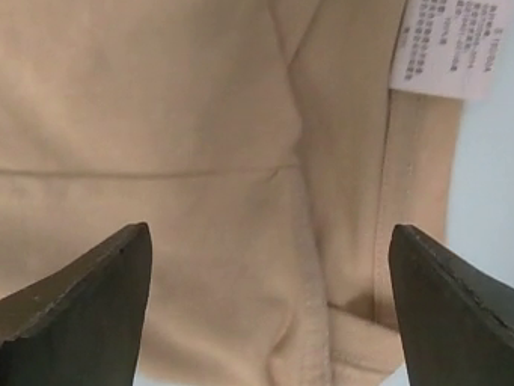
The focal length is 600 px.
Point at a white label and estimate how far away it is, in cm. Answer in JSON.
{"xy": [448, 39], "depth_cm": 17.9}
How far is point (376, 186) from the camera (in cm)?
19.3
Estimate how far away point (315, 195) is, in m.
0.197
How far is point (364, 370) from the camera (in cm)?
21.7
